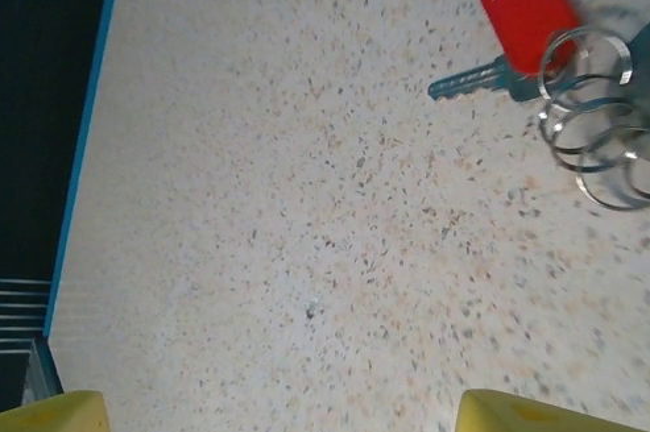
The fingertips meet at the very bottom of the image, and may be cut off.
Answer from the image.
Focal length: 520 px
Relative to where the hand is now, is the red-headed key left or right?
Answer:
right
In the direction the gripper is pointing, how far off is the red-headed key (mm)? Leave out the unit.
Answer:
111
From the gripper's perspective, how far above or below its aim is the red-headed key (mm)?
Answer:
63 up
